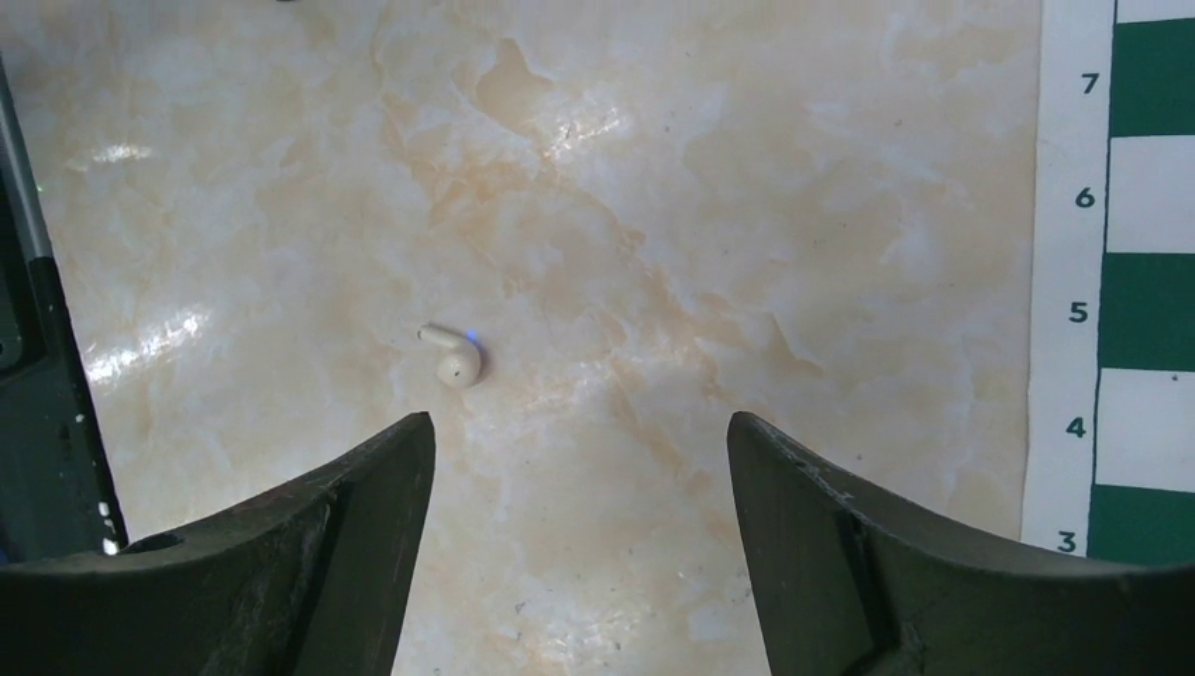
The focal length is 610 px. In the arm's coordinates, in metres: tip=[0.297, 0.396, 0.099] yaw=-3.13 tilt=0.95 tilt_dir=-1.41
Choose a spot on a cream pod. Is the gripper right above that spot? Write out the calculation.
Cream pod: pixel (458, 369)
Spot straight below the gripper: (629, 411)
Offset right in the picture ≈ -0.068 m
Offset up in the picture ≈ 0.016 m
Picture right, in the arm's axes = (cos(yaw), sin(yaw)) = (cos(-3.13), sin(-3.13)) = (-1.000, -0.012)
Picture up, in the arm's axes = (-sin(yaw), cos(yaw)) = (0.012, -1.000)
Move = offset right × picture right + offset up × picture up = -0.068 × (-1.000, -0.012) + 0.016 × (0.012, -1.000) = (0.068, -0.015) m
Target = tip + move = (0.297, 0.396) + (0.068, -0.015) = (0.365, 0.381) m
Length of the move = √(0.068² + (-0.015)²) = 0.070 m
Lined up (within 0.02 m)? 0.070 ≥ 0.02, so no
